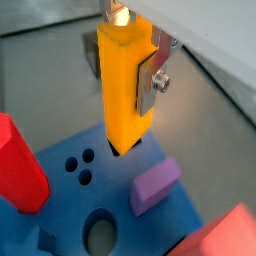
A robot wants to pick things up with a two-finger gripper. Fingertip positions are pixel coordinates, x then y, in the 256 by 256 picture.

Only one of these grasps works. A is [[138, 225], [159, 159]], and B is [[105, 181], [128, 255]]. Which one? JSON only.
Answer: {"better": "A", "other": "misses"}

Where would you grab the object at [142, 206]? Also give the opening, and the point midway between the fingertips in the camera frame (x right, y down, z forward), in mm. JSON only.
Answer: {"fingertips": [[143, 171], [162, 212]], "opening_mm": 44, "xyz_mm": [34, 58, 198]}

